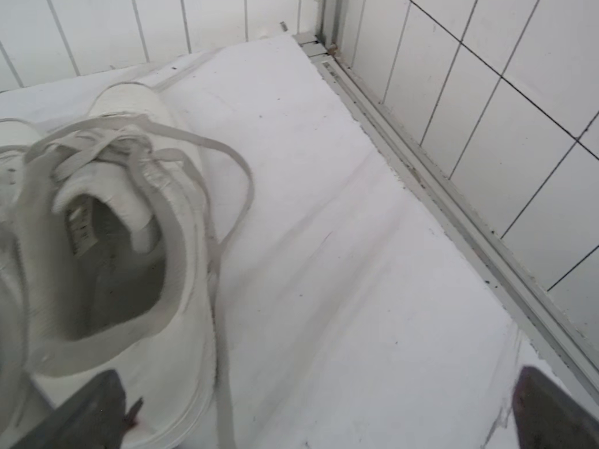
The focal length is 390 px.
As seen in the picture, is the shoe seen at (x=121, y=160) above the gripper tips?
Yes.

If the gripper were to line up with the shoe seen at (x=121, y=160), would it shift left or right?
For the shoe seen at (x=121, y=160), it's left.

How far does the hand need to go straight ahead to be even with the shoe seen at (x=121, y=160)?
13.1 cm from the fingertips.

